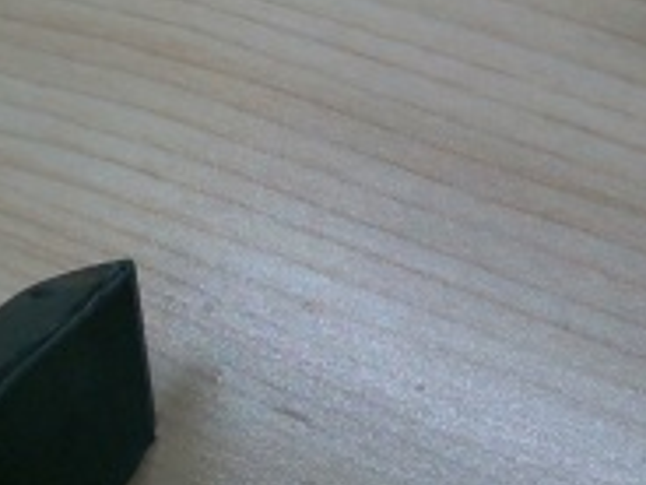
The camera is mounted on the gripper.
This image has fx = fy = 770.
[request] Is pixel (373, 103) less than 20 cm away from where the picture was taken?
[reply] yes
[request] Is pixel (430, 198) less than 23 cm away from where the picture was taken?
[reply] yes
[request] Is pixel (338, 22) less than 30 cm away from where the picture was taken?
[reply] yes
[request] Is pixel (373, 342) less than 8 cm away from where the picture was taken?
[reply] no
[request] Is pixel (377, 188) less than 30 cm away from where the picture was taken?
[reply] yes
